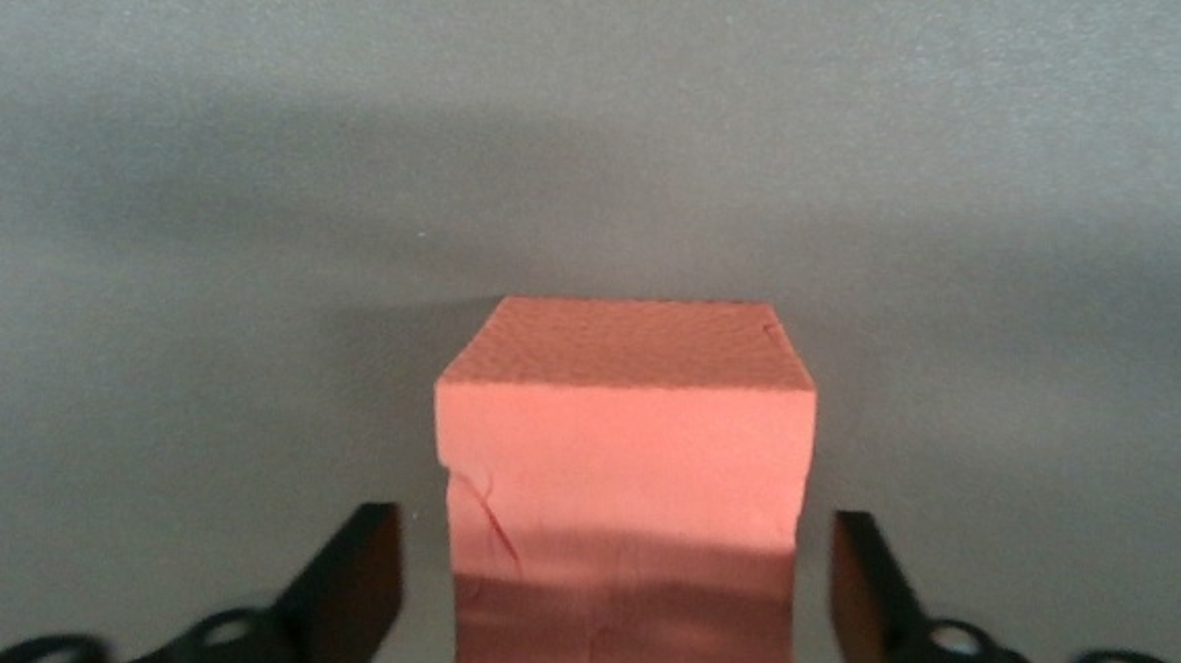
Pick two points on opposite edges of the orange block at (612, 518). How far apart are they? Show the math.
True size ~ 5.3 cm
Edge pixels: (449, 516), (798, 522)
Size in pixels = sqrt((798 - 449)**2 + (522 - 516)**2) = 349 px
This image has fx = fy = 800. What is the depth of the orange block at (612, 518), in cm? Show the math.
Distance from the camera = focal length * true size / size in pixels = 800 * 5.3 / 349 = 12.1 cm
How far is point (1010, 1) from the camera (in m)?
0.162
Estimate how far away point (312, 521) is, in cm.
18.5
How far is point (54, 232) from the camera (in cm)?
17.2
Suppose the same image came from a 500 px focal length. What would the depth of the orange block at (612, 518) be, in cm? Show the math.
Distance from the camera = focal length * true size / size in pixels = 500 * 5.3 / 349 = 7.6 cm
